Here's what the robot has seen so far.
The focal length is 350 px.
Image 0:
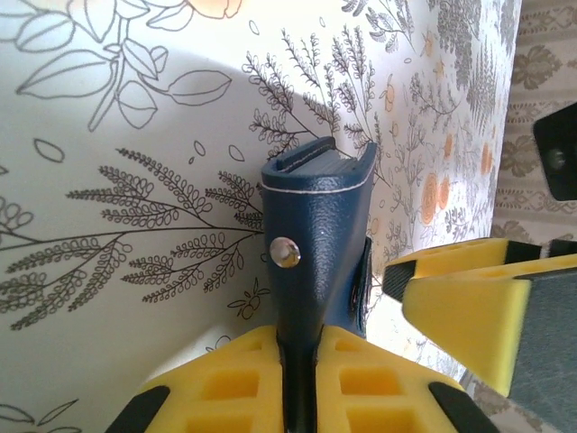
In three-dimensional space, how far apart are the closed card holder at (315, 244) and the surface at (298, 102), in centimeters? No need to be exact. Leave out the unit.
7
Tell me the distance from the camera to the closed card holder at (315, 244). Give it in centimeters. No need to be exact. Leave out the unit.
7
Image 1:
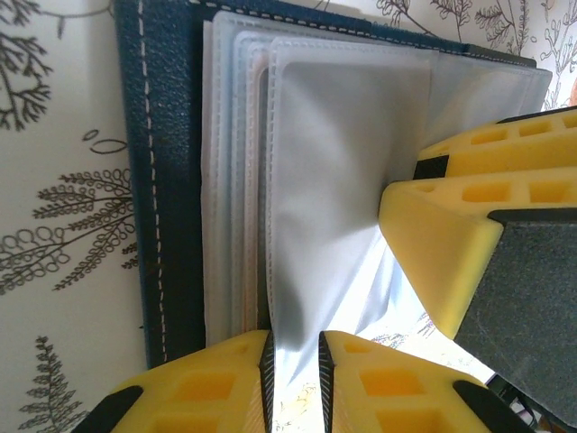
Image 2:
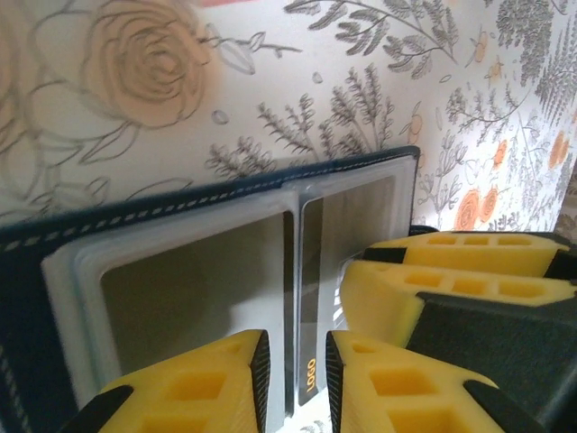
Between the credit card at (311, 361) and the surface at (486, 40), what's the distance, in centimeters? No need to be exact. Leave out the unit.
19
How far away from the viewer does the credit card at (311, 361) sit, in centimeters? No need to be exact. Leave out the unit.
14
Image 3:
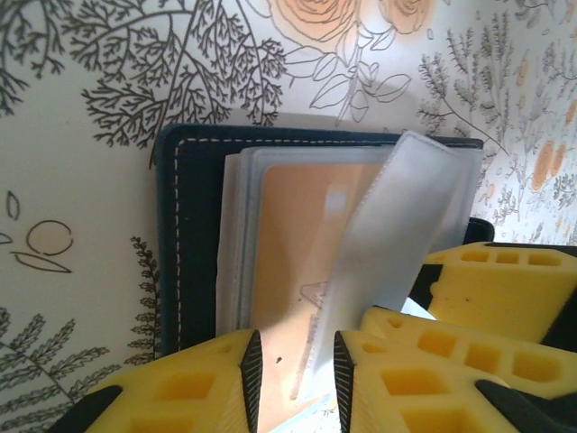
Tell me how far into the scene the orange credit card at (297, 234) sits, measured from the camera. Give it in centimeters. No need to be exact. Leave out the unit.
10
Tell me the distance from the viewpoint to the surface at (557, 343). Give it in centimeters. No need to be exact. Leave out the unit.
13
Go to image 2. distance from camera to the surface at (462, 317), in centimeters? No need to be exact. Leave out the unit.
8
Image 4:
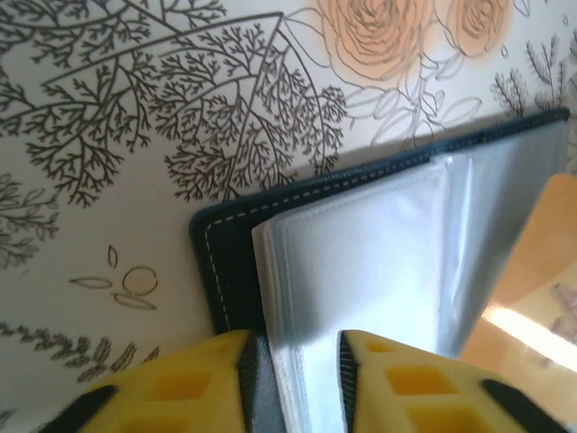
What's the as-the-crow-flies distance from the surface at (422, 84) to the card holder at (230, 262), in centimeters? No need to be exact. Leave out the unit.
8
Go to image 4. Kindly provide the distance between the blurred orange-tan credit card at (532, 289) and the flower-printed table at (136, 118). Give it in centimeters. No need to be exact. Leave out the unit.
13
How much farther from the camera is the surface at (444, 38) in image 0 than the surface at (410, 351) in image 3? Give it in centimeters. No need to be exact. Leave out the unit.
17
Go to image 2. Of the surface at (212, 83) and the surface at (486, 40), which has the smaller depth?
surface at (212, 83)
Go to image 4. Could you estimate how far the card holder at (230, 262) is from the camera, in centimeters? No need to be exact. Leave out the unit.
9
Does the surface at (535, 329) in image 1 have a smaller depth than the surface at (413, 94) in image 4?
Yes.
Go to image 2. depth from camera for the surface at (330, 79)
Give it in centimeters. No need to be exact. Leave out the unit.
12
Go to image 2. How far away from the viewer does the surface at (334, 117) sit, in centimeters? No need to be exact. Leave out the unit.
12
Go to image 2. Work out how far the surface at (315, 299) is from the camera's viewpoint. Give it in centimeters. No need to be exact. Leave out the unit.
13
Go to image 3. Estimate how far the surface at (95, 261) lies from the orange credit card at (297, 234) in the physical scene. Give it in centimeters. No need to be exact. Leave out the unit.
5
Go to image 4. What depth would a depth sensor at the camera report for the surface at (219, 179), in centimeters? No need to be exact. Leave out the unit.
8
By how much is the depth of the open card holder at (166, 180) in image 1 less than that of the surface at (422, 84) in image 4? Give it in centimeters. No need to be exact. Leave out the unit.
4
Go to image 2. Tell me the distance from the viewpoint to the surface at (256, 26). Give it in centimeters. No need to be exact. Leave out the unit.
9
